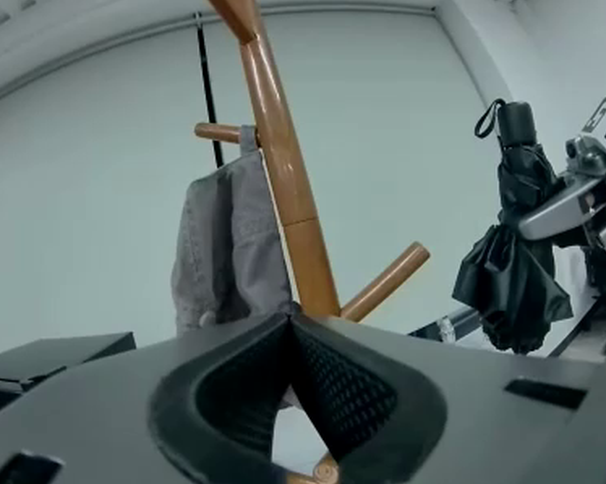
Input: Nearer to camera: the spot at (281,15), or the spot at (276,240)? Use a full sentence.
Output: Measured from the camera, the closer of the spot at (281,15) and the spot at (276,240) is the spot at (276,240).
Input: What's the range from the camera to the stand at (277,185)? Round it. Use a full sentence.
Output: The image puts the stand at (277,185) at a depth of 0.19 metres.
Input: Is the spot at (405,306) farther from the camera than the garment at (221,250)? Return a boolean.
Output: True
Input: Along the viewing direction, how far away is the spot at (384,250)? Round it. Tell me briefly.
Output: The depth of the spot at (384,250) is 1.09 metres.
Input: how far away is the spot at (373,238) from the camera in this shot
Round it. Tell me briefly.
Output: The spot at (373,238) sits 1.09 metres from the camera.
Input: Now find how far the spot at (214,120) is from the garment at (221,250). Round it. Use a full sentence.
Output: The segment joining the garment at (221,250) and the spot at (214,120) has a length of 1.06 metres.
Input: I need the actual distance from the spot at (276,240) to the stand at (277,185), not the on-screen one. Round it. Use a full sentence.
Output: The distance separating the spot at (276,240) and the stand at (277,185) is roughly 0.04 metres.
Input: Depth reading at the spot at (214,120)? Round it. Answer in a sentence.
Output: The distance between the camera and the spot at (214,120) comes out to 1.02 metres.
